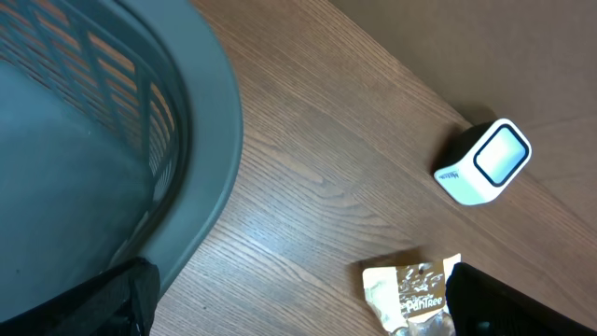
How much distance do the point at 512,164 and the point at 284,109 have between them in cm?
36.5

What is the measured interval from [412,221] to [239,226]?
0.276 meters

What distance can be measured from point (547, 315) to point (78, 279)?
36.0cm

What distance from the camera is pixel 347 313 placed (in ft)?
1.386

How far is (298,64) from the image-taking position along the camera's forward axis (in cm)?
44.9

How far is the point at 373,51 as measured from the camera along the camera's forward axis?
19.79 inches

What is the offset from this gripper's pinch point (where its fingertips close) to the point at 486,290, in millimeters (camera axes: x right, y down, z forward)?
(48, -3, -19)

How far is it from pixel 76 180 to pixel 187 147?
0.277m

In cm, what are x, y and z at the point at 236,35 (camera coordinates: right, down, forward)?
(-8.8, -18.6, 42.0)

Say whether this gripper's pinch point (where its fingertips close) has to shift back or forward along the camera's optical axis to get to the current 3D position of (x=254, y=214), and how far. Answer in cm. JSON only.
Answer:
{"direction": "forward", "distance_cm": 29.9}

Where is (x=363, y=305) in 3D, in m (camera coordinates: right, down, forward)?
(0.091, 0.196, 0.433)

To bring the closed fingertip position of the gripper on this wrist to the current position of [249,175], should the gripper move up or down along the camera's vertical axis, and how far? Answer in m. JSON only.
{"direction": "up", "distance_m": 0.026}

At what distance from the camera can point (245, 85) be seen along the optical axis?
1.361ft

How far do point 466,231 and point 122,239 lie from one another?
0.520 metres

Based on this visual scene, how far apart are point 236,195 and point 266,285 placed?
0.121 metres

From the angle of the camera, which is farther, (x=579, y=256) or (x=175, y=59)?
(x=579, y=256)

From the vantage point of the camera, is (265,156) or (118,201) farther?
(265,156)

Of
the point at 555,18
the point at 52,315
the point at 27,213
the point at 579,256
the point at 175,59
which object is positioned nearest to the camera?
the point at 52,315

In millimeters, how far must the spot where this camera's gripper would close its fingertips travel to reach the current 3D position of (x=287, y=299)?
329

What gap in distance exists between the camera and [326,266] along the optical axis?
42.1 centimetres

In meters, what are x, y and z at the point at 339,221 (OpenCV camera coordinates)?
(0.057, 0.076, 0.437)

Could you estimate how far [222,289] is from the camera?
1.206 feet

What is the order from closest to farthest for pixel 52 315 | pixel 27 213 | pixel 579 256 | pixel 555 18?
pixel 52 315, pixel 27 213, pixel 555 18, pixel 579 256

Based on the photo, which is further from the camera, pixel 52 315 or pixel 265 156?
pixel 265 156

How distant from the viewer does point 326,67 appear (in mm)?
465

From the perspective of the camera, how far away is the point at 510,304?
6.8 centimetres

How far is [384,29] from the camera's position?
0.501 m
